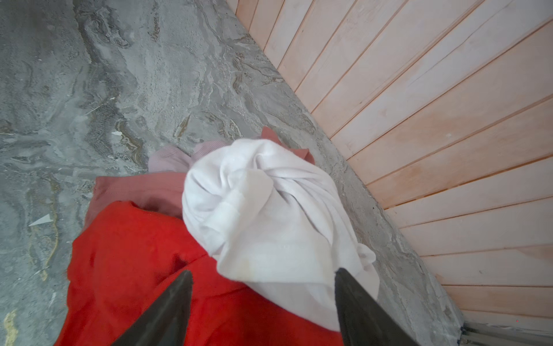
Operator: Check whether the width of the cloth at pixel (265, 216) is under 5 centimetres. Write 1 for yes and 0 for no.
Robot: 0
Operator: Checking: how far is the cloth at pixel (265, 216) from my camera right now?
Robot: Somewhere near 13.0 centimetres.
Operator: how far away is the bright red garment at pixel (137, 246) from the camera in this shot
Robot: I'd estimate 16.8 centimetres.
